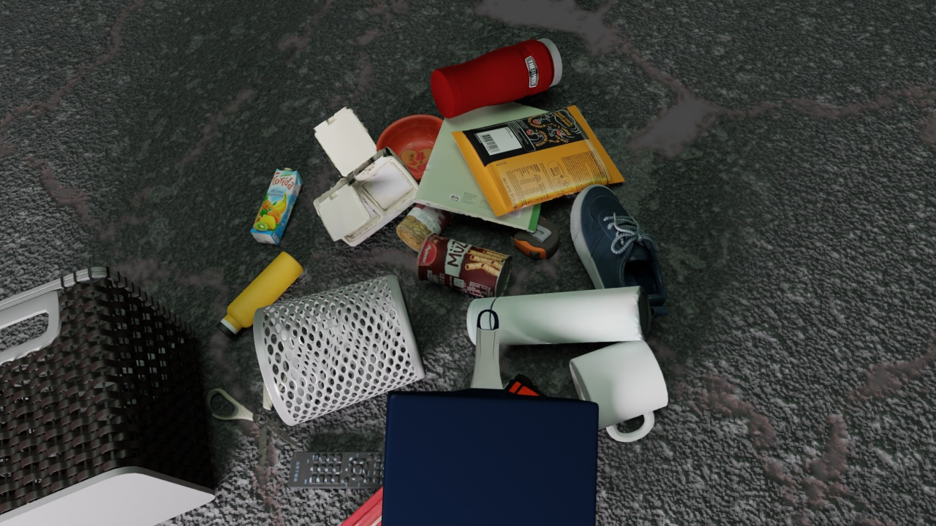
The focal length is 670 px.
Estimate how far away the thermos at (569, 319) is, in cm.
85.6
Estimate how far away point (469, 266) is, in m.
0.911
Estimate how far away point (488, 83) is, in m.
1.028
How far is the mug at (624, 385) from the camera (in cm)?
83.0
